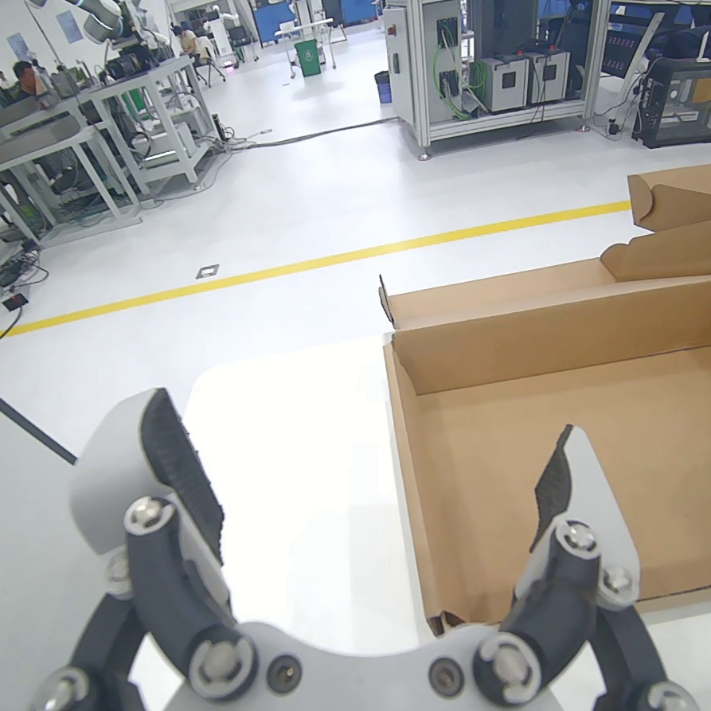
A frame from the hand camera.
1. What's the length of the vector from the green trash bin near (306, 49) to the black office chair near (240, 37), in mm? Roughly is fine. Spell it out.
One thousand five hundred twenty-nine millimetres
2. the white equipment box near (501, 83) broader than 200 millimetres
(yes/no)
Yes
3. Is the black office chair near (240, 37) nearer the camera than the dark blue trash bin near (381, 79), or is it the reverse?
The dark blue trash bin
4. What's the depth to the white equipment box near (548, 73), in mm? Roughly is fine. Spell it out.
Two thousand three hundred fifty-seven millimetres
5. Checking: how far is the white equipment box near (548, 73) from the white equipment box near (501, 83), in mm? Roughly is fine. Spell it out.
Three hundred thirty-three millimetres
